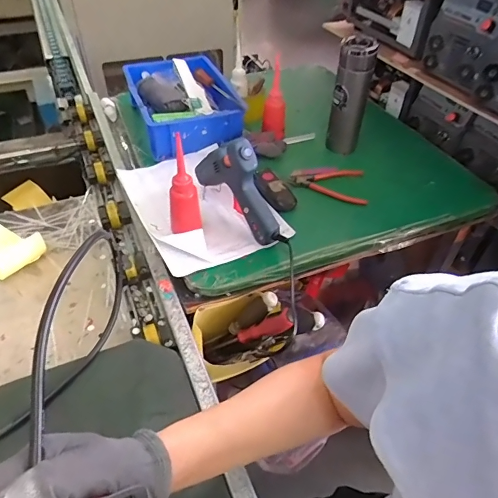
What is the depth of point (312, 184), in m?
0.744
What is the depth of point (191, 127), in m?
0.844
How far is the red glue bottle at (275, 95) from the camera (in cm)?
81.6
